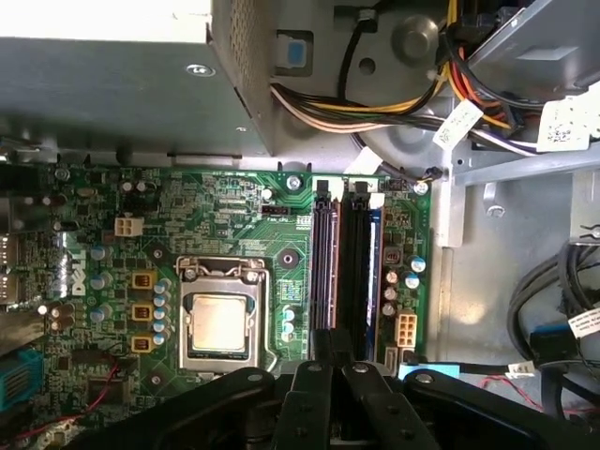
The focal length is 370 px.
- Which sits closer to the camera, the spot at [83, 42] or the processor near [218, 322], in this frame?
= spot at [83, 42]
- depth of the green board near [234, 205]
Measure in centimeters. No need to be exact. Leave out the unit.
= 21
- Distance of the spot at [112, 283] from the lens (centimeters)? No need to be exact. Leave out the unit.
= 21
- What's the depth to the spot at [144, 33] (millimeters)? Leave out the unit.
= 67
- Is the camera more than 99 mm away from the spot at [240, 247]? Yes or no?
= Yes.
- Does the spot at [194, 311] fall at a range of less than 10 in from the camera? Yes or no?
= Yes.
